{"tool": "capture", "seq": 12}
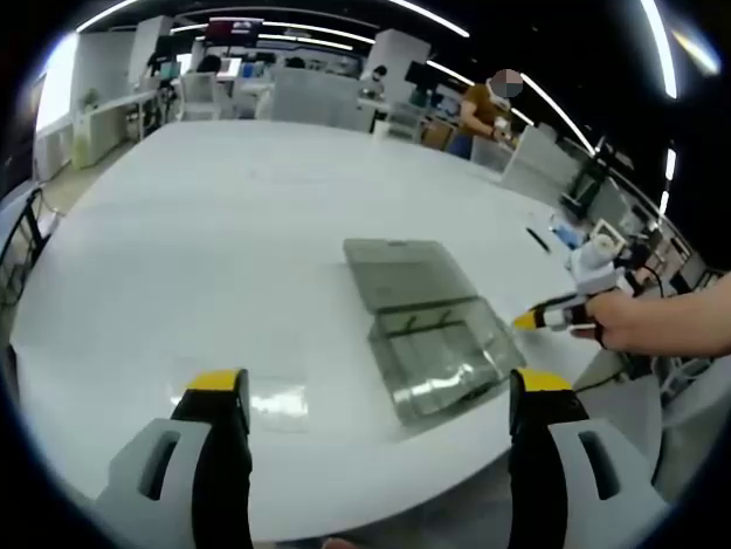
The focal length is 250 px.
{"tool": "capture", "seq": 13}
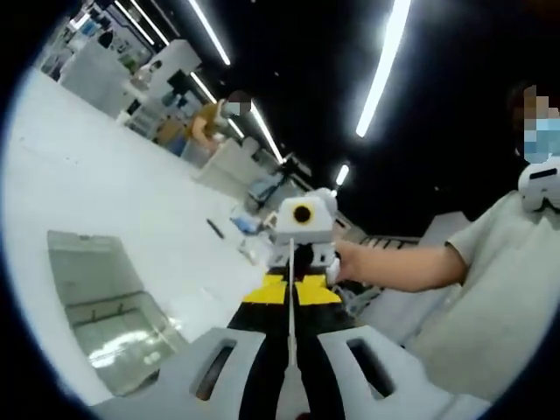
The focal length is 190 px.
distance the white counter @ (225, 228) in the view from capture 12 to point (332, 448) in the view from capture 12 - 13 inches
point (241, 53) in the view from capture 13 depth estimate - 120 inches
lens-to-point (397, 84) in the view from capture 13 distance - 70 inches
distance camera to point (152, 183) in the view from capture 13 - 23 inches
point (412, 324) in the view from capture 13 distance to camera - 51 inches
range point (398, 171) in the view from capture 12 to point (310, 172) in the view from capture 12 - 12 inches
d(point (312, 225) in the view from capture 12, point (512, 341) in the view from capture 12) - 14 inches
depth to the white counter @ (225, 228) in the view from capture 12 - 13 inches
